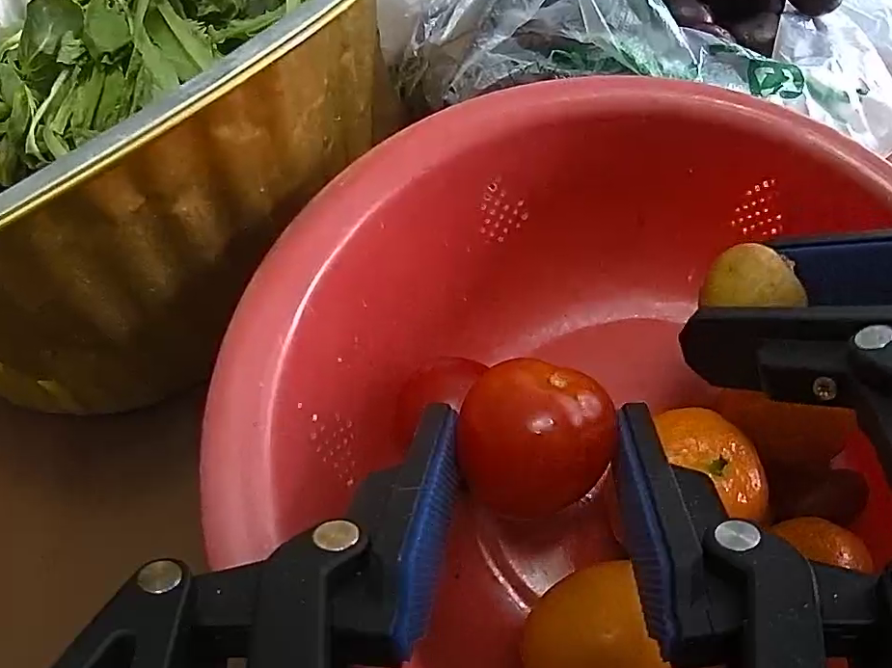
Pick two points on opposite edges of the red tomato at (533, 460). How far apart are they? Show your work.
Physical size ≈ 3.0 cm
Edge pixels: (527, 516), (546, 362)
Size in the image = √((546 − 527)² + (516 − 362)²) = 155 px
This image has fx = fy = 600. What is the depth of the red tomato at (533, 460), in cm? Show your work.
Distance = focal length × physical size / size in the image = 600 × 3.0 / 155 = 11.6 cm
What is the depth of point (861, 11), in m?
0.246
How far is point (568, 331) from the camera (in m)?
0.176
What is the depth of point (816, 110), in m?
0.197
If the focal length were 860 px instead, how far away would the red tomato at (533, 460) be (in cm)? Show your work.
Distance = focal length × physical size / size in the image = 860 × 3.0 / 155 = 16.6 cm
